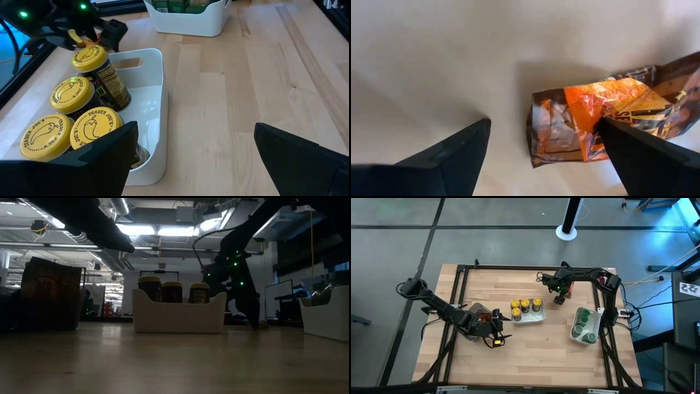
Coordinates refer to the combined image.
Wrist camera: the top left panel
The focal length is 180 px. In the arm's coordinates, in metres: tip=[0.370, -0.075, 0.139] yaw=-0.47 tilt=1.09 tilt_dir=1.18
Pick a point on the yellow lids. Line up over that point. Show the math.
Yellow lids: at (82, 93)
Going straight down, the gripper lands at: (203, 194)
Offset right in the image ≈ -0.122 m
Offset up in the image ≈ 0.079 m
Image right, in the arm's axes = (cos(yaw), sin(yaw)) = (cos(-0.47), sin(-0.47)) = (0.892, -0.453)
Image up, in the arm's axes = (-sin(yaw), cos(yaw)) = (0.453, 0.892)
Move = offset right × image right + offset up × image up = -0.122 × (0.892, -0.453) + 0.079 × (0.453, 0.892) = (-0.073, 0.126) m
Goal = tip + move = (0.370, -0.075) + (-0.073, 0.126) = (0.297, 0.051) m
Distance to move = √((-0.073)² + 0.126²) = 0.146 m
Lined up to begin with (within 0.02 m)? 0.146 ≥ 0.02, so no
